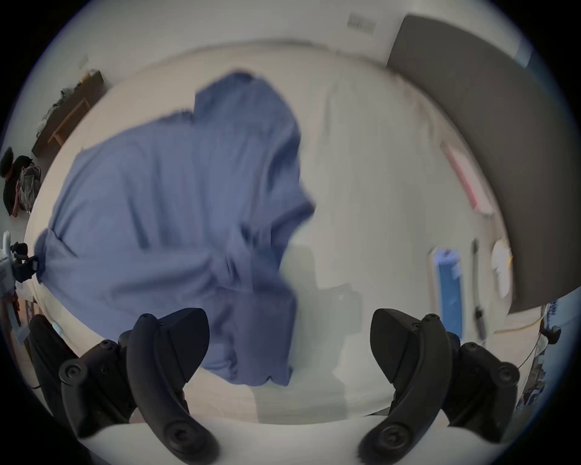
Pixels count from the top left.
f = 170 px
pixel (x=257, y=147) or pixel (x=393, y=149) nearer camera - pixel (x=257, y=147)
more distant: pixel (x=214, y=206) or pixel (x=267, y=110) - pixel (x=267, y=110)
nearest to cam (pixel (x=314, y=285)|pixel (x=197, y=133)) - pixel (x=314, y=285)
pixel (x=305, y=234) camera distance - 7 inches
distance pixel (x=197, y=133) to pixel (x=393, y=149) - 13 inches
